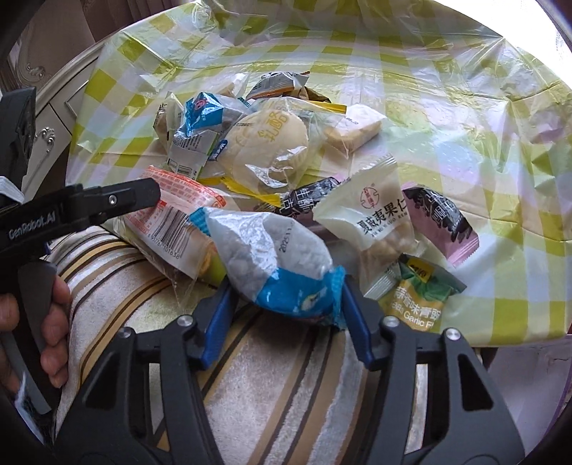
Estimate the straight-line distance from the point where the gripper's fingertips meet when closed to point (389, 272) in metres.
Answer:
0.064

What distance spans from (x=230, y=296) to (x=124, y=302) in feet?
0.273

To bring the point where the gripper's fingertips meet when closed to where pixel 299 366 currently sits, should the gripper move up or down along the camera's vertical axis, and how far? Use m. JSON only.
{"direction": "down", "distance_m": 0.032}

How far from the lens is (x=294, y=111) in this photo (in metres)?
0.147

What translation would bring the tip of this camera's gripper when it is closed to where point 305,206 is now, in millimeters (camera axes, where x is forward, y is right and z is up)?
(8, 9, 47)

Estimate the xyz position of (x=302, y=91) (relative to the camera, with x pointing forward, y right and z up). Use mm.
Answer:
(194, 14, 132)

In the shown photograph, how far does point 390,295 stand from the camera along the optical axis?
119 millimetres

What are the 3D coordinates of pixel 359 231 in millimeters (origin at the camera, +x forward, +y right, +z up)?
(114, 37, -5)

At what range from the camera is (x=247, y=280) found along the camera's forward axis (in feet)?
0.319

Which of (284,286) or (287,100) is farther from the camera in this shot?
(287,100)

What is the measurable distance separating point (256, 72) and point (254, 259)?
32.8 cm

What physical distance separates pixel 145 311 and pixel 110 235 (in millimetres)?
133

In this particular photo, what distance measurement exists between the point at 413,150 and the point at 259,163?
0.493 feet

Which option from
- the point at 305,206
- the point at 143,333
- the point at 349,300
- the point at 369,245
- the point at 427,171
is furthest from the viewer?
the point at 427,171

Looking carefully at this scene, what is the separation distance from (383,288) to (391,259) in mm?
19

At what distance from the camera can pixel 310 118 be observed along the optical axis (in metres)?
0.150

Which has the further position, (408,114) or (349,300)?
(408,114)

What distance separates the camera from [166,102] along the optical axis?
207mm

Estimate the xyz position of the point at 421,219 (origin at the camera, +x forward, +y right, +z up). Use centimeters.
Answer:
(13.0, 9.0, 0.2)

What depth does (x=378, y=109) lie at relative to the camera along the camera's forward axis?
0.215 m

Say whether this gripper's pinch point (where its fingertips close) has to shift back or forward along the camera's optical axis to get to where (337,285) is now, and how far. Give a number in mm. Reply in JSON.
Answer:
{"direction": "back", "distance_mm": 31}

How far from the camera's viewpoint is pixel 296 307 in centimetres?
9.4

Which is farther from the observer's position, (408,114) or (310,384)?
(408,114)

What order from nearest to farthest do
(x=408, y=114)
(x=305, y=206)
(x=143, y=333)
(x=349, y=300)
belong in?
(x=143, y=333) < (x=349, y=300) < (x=305, y=206) < (x=408, y=114)

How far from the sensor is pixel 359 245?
11.5 centimetres

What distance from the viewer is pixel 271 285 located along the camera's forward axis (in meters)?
0.096

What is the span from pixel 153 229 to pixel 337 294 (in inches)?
4.38
